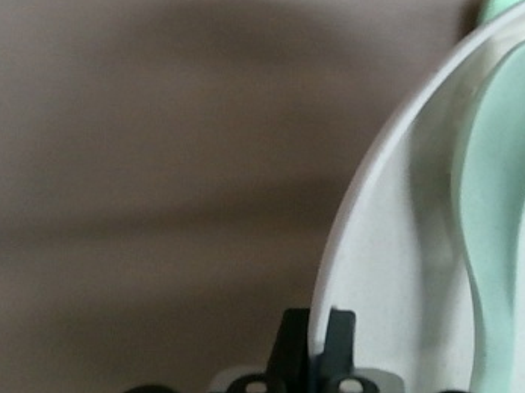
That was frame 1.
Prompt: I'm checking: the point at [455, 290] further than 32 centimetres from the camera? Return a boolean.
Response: false

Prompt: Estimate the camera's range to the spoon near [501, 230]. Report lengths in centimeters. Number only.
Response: 16.9

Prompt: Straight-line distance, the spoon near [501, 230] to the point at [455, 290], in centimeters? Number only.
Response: 2.4

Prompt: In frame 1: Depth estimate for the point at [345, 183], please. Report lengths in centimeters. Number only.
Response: 30.6

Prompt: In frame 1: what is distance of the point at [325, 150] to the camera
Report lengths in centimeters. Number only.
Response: 29.6

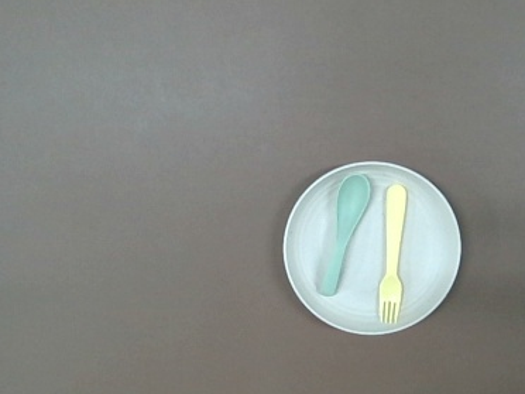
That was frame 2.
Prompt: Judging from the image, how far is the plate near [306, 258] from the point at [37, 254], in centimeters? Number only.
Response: 32.8

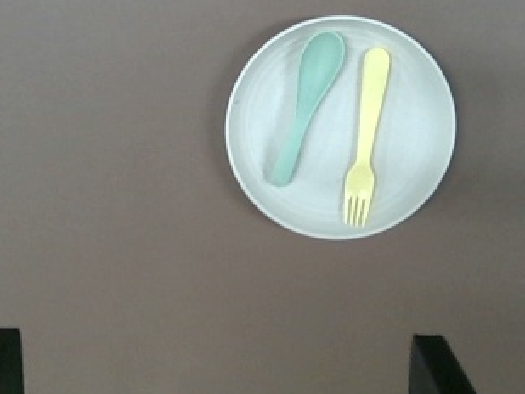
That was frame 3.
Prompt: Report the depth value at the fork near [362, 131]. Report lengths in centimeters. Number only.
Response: 58.4

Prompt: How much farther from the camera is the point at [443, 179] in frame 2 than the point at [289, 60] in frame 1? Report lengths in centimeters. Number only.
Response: 33.5

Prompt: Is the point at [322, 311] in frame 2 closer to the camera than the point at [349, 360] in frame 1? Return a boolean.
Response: false

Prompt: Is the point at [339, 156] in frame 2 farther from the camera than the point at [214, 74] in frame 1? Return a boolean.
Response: true

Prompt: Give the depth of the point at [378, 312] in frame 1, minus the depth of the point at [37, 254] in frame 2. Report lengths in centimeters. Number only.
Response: -51.7

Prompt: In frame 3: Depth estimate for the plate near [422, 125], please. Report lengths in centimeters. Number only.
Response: 58.5

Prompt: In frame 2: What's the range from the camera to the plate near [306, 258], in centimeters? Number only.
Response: 63.9

